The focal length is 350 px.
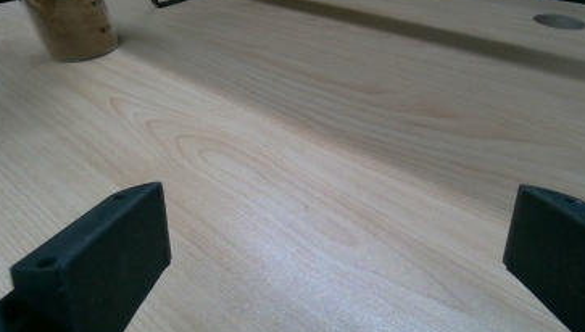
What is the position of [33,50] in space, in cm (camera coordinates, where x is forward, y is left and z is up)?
(28.0, 20.3, 9.0)

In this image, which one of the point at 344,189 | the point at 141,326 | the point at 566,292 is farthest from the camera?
the point at 344,189

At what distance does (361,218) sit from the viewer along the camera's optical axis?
0.477 ft

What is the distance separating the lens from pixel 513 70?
9.86 inches

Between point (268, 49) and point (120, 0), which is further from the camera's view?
point (120, 0)

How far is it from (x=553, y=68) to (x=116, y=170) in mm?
297

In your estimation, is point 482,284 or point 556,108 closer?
point 482,284

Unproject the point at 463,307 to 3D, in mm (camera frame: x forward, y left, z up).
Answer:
(114, -57, -47)

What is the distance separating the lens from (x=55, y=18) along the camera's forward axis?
24.4 centimetres

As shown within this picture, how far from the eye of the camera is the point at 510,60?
0.862 ft

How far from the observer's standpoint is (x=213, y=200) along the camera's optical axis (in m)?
0.154

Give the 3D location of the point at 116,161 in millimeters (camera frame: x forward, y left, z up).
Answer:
(175, 86, 2)

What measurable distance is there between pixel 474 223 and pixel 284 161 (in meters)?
0.090

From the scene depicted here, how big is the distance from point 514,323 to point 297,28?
0.286 metres

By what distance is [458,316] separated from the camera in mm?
112

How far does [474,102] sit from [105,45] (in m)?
0.269

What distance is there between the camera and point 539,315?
11.1cm

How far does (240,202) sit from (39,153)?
0.362ft

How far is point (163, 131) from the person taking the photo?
197 millimetres

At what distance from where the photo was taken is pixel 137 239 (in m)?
0.064

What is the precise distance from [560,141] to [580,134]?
0.016 m

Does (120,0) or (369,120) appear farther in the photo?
(120,0)

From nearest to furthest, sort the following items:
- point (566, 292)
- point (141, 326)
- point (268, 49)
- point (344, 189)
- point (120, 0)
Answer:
point (566, 292) < point (141, 326) < point (344, 189) < point (268, 49) < point (120, 0)
